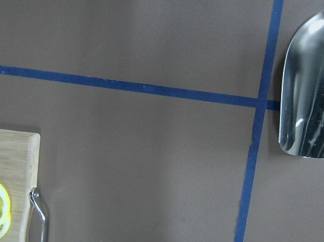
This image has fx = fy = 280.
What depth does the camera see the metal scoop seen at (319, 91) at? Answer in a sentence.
I'd estimate 27 cm.
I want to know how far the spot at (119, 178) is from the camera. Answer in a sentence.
It's roughly 32 cm from the lens.
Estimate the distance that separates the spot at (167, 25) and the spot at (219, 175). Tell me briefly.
roughly 17 cm
